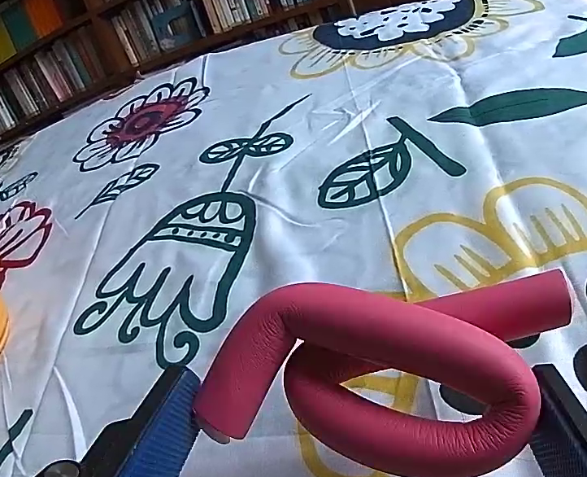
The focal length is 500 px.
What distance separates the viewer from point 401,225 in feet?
0.711

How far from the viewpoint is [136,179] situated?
346 mm

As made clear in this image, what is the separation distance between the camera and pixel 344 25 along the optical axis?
0.453 metres

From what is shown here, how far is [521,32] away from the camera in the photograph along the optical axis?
337 millimetres

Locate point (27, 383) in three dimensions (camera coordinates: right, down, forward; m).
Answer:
(-0.140, 0.073, 0.226)

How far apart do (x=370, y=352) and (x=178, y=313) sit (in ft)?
0.451

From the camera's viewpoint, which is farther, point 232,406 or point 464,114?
point 464,114

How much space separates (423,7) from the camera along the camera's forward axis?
1.413ft

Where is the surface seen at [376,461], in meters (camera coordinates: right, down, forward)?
(0.017, 0.049, 0.101)

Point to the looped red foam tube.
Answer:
[410,371]

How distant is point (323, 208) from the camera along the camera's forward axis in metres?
0.246

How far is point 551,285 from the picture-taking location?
10.7cm

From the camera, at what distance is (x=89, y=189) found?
37.3 cm

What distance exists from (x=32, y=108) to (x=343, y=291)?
2034 mm

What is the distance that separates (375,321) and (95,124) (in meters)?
0.490

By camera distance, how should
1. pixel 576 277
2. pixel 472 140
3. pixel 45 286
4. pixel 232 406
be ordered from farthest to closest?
pixel 45 286 → pixel 472 140 → pixel 576 277 → pixel 232 406

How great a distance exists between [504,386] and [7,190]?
0.523 meters

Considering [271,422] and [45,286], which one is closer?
[271,422]
